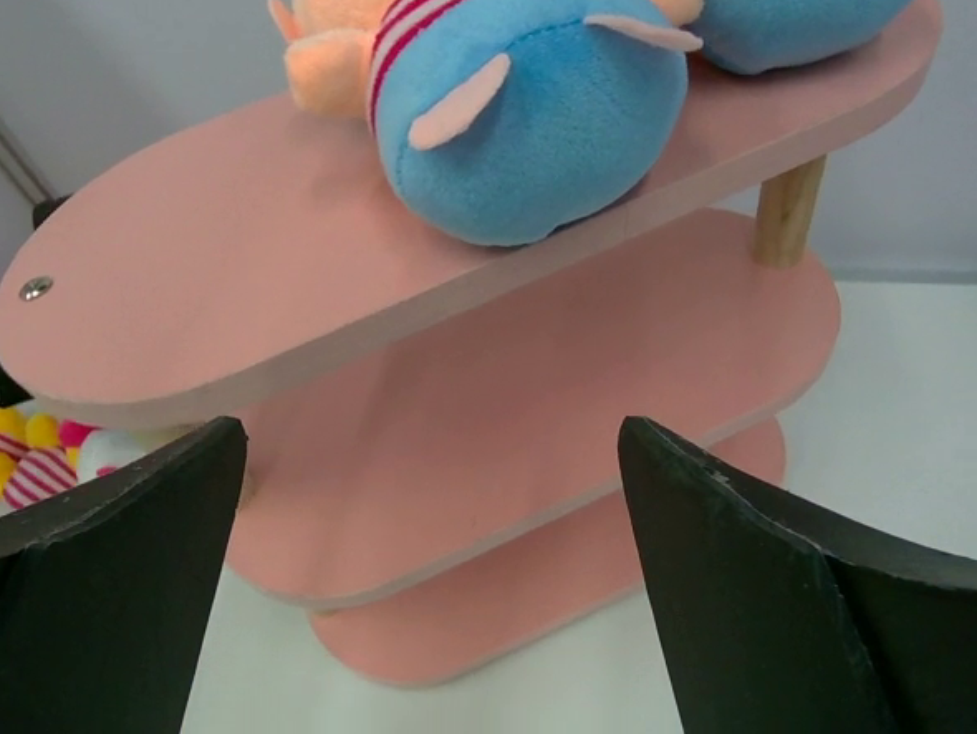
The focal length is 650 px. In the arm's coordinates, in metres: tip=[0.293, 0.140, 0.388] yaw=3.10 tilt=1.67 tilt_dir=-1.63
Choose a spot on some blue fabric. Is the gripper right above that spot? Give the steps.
Blue fabric: at (787, 0)
Where the gripper would land: (527, 689)
Gap right in the picture ~ 0.122 m
Gap up in the picture ~ 0.130 m
Picture right, in the arm's axes = (cos(yaw), sin(yaw)) = (cos(3.10), sin(3.10)) = (-0.999, 0.042)
Picture up, in the arm's axes = (-sin(yaw), cos(yaw)) = (-0.042, -0.999)
Move = gap right * picture right + gap up * picture up = 0.122 * (-0.999, 0.042) + 0.130 * (-0.042, -0.999) = (-0.127, -0.125) m
Goal = tip + move = (0.293, 0.140) + (-0.127, -0.125) = (0.166, 0.015) m
Length of the move = sqrt((-0.127)**2 + (-0.125)**2) = 0.178 m
Lined up (within 0.02 m)? 0.178 >= 0.02, so no
